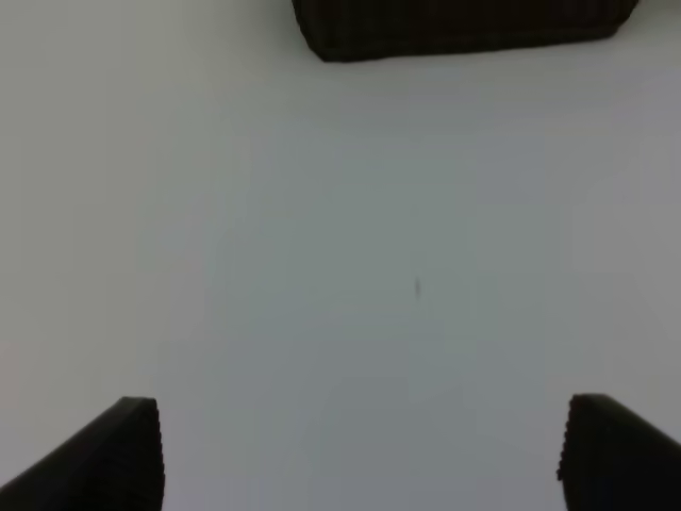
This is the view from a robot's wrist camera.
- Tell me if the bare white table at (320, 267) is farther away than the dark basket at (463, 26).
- No
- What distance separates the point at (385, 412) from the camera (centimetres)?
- About 33.3 centimetres.
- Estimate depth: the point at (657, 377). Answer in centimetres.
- 34.0 centimetres, roughly.
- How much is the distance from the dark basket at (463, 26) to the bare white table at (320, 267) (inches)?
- Roughly 8.2 inches.
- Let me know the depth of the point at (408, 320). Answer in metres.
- Somewhere near 0.359 metres.
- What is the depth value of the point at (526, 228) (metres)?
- That's 0.390 metres.
